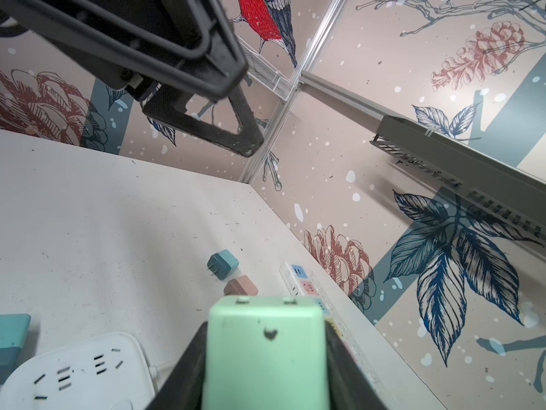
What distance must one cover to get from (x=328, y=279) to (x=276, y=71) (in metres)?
0.612

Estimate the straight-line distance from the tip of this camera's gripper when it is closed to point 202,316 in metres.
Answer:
0.282

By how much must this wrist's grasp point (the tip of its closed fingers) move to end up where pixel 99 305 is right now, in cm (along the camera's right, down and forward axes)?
(-20.5, 6.4, 17.7)

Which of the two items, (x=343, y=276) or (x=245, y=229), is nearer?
(x=245, y=229)

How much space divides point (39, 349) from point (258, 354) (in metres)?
0.274

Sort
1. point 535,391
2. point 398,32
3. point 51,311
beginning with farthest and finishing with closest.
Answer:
point 398,32 → point 535,391 → point 51,311

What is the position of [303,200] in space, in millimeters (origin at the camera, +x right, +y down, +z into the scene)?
(104, -17, 793)

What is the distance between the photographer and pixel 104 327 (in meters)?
0.259

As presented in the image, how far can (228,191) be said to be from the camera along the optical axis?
2.422 feet

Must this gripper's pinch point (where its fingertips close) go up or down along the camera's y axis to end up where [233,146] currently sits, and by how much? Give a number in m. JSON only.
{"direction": "up", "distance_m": 0.082}

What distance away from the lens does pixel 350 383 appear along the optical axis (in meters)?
0.065

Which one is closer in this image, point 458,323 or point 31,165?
point 31,165

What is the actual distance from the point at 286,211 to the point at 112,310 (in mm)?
615

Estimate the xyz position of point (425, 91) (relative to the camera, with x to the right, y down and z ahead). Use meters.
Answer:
(0.390, -0.273, 0.596)

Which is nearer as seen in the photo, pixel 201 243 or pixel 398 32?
pixel 201 243

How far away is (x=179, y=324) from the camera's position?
1.015ft

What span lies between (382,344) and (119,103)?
83.3cm

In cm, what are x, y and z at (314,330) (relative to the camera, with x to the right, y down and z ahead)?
(1.3, 3.8, 7.6)

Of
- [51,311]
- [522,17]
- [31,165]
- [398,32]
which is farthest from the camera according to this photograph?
[398,32]

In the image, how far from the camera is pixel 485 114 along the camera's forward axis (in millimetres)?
521

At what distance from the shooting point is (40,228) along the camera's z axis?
0.305 m

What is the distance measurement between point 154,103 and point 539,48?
741 millimetres

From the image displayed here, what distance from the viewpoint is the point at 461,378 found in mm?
502

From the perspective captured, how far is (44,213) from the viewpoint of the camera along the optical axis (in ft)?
1.071

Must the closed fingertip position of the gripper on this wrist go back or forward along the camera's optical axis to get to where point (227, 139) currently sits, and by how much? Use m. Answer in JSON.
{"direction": "forward", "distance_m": 0.044}

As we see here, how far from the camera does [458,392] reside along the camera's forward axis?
0.503 m

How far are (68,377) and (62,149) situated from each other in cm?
44.7
